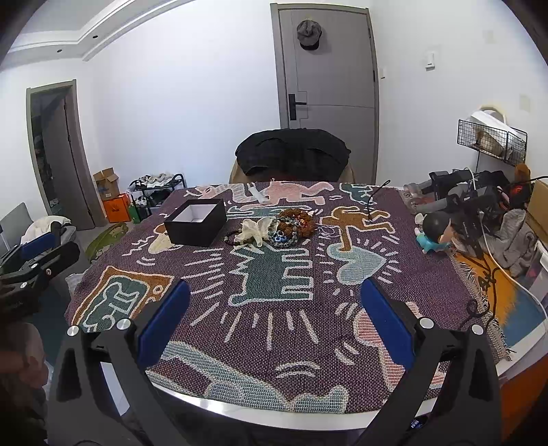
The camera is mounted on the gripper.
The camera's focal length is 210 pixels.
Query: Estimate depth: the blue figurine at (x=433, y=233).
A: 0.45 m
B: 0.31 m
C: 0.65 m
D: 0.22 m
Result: B
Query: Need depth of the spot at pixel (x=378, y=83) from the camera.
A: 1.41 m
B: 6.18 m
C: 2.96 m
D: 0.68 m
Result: A
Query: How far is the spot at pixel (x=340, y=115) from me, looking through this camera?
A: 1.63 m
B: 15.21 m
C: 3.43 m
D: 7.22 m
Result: A
